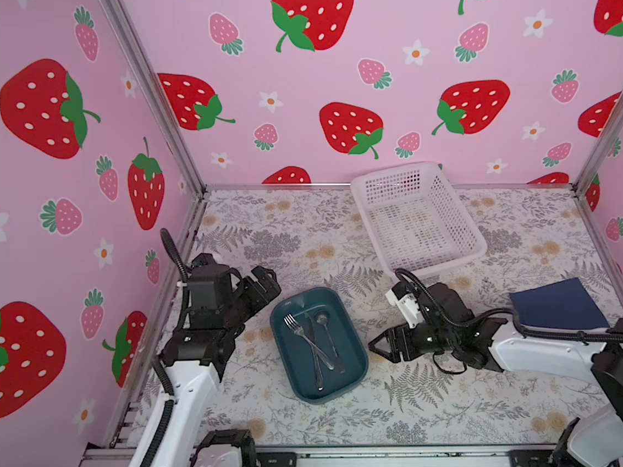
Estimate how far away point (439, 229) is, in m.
1.132
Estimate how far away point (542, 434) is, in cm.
80.1
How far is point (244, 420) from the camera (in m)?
0.820
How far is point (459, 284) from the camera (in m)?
1.024
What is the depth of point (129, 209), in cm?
94.2
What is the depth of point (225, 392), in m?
0.855
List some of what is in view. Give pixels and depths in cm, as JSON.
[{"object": "white perforated plastic basket", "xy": [417, 225], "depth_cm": 113.8}]
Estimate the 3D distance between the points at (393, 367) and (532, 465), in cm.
31.7
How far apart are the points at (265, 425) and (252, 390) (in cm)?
8.0
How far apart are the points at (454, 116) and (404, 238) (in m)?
0.358
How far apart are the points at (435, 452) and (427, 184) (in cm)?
69.2
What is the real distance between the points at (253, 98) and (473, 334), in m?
0.802
